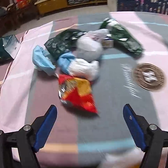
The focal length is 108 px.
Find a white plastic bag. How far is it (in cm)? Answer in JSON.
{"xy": [85, 67], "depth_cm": 20.4}
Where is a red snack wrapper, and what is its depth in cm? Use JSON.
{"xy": [77, 93], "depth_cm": 18.3}
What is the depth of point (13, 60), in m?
0.326
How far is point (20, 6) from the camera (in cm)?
151.4
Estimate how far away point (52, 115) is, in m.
0.095
